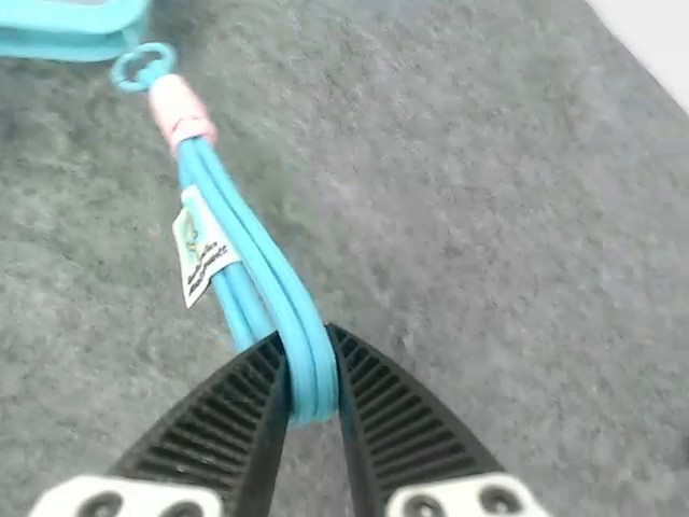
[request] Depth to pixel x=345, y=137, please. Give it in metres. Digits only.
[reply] 0.269
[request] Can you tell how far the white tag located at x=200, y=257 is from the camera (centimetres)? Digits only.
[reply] 14.3
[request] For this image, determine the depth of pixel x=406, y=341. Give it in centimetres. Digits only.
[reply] 26.2
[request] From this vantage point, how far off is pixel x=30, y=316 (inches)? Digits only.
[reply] 7.5
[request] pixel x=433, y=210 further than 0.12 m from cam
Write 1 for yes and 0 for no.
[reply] 1
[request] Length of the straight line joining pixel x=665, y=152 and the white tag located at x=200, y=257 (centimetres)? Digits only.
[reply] 40.6
